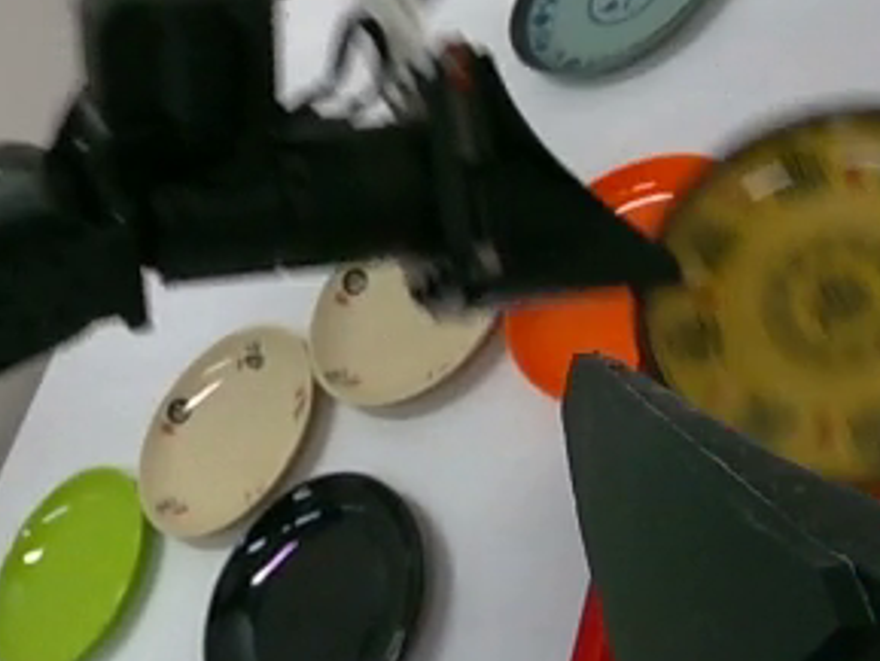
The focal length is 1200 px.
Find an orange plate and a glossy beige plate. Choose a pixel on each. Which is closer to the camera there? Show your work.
Orange plate: pixel (558, 330), depth ≈ 63.5 cm
Glossy beige plate: pixel (232, 418), depth ≈ 78.8 cm
Compare the depths: 63.5 < 78.8
Closer: orange plate
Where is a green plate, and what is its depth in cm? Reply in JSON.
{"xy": [65, 586], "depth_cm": 81.2}
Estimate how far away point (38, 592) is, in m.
0.83
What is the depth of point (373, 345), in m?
0.73
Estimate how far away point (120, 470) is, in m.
0.85
